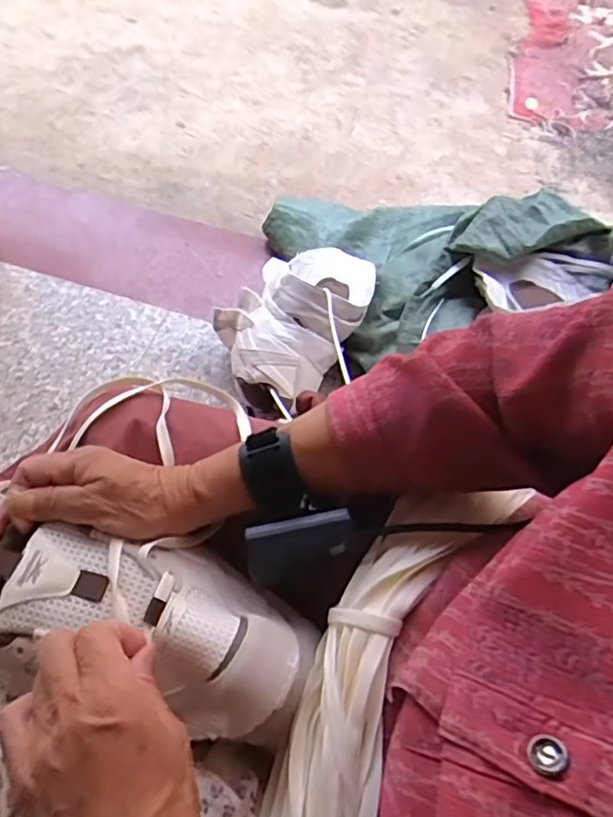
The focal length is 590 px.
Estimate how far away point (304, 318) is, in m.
0.86
